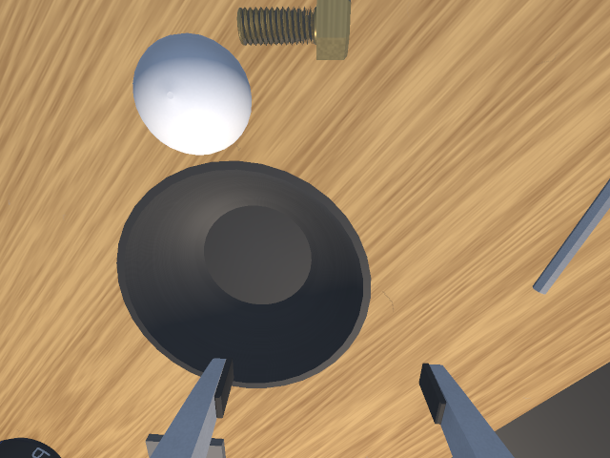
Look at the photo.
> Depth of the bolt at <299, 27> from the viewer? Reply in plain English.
It's roughly 11.0 cm from the lens.
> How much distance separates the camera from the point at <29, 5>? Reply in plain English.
Looks like 12.6 cm.
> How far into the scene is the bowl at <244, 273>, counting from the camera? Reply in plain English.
The depth is 15.6 cm.
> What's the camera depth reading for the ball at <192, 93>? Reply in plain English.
Looks like 9.7 cm.
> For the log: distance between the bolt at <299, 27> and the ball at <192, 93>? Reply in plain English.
Roughly 4.5 cm.
